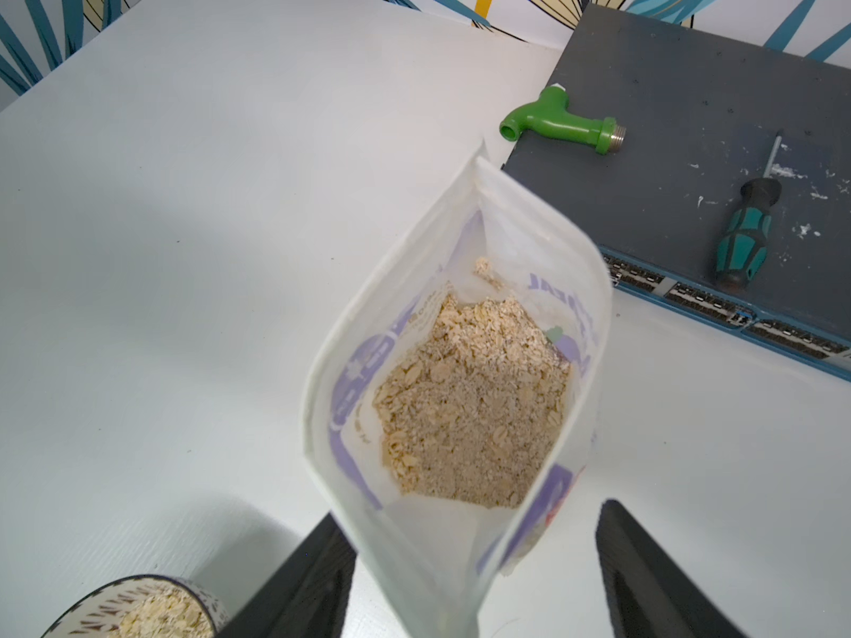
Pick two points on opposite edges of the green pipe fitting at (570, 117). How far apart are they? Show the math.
True size ≈ 8.8 cm
Endpoints: (515, 109), (617, 124)
Size in the image = √((617 − 515)² + (124 − 109)²) = 103 px
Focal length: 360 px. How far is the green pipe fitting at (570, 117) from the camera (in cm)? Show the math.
Distance = focal length × true size ÷ size in the image = 360 × 8.8 ÷ 103 = 30.8 cm
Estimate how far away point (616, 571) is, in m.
0.083
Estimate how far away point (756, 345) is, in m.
0.300
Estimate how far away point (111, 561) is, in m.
0.251
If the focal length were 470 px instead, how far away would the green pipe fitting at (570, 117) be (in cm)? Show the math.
Distance = focal length × true size ÷ size in the image = 470 × 8.8 ÷ 103 = 40.2 cm
